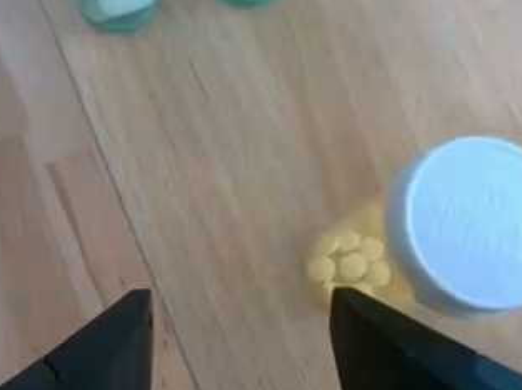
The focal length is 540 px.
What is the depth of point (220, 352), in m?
0.13
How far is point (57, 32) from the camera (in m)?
0.15
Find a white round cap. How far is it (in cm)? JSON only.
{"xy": [479, 224], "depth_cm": 7.8}
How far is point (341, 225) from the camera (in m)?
0.14
